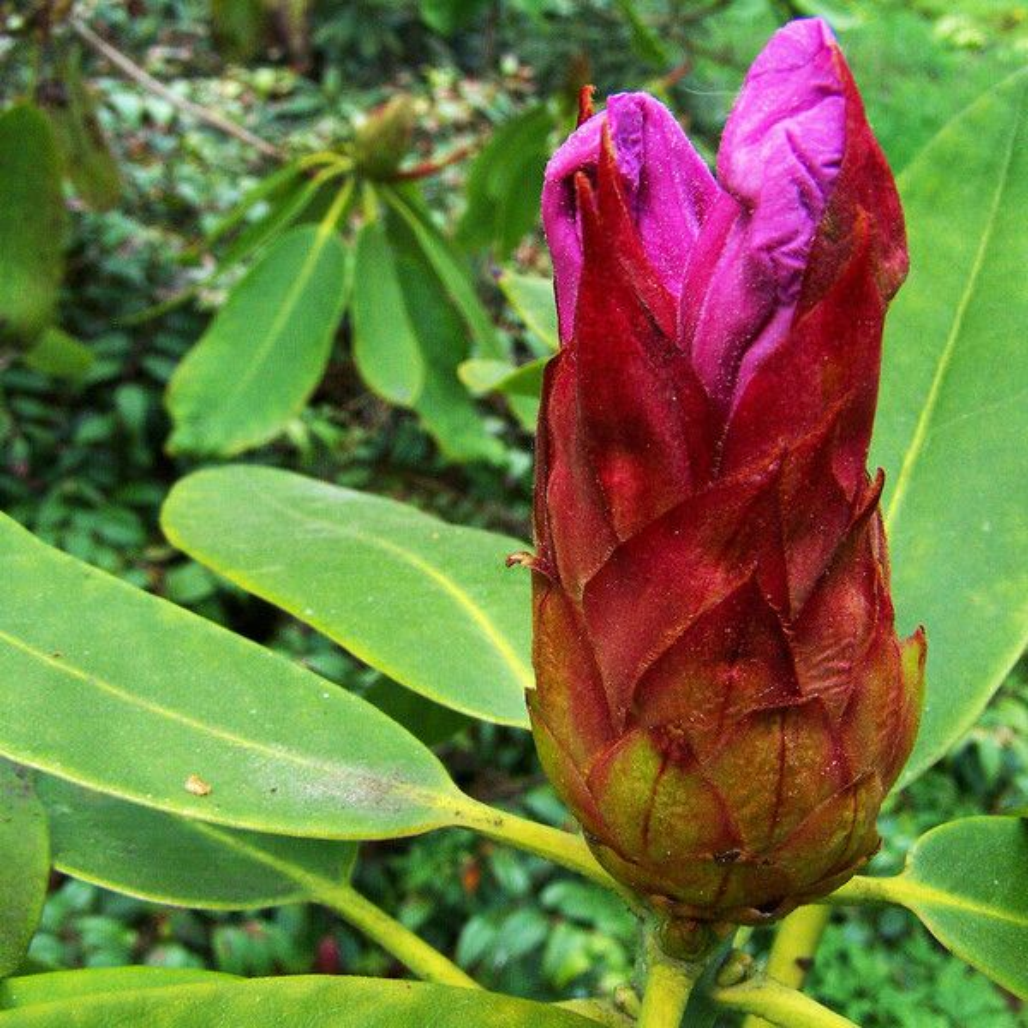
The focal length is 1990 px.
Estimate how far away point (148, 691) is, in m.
0.185
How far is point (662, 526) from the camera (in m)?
0.157
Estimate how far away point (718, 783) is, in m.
0.160
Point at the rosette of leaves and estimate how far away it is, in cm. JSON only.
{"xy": [336, 295], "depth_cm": 36.7}
